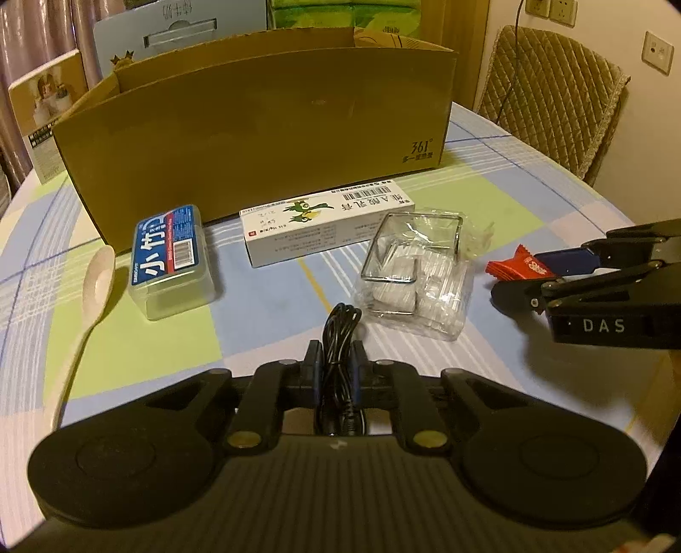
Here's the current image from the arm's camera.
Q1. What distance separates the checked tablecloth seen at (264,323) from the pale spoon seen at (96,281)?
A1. It's about 14.7cm.

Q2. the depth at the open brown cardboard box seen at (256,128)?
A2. Maybe 20.9cm.

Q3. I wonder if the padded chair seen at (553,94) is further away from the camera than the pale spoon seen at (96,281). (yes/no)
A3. yes

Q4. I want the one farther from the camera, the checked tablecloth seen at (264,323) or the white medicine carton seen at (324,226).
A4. The white medicine carton, it's more distant.

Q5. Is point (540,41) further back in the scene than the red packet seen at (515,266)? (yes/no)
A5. yes

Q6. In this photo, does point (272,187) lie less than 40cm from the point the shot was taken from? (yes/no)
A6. yes

